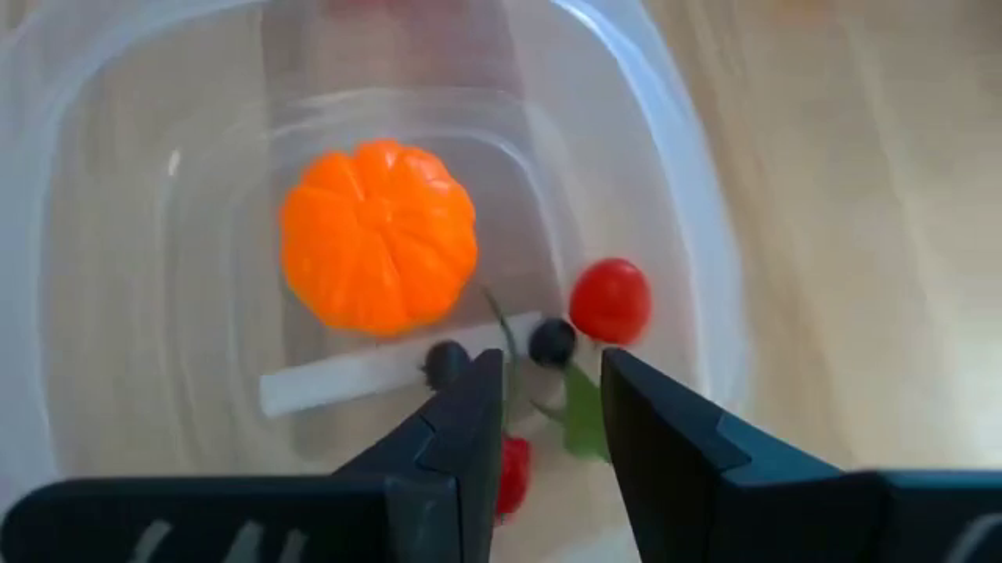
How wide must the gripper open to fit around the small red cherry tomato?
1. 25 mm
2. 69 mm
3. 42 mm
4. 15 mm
1
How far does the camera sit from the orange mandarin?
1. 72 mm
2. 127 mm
2
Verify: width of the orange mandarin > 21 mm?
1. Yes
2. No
1
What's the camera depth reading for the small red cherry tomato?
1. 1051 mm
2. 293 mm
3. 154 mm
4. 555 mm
3
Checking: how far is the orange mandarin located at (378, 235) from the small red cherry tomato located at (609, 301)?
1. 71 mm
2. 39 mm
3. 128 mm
1
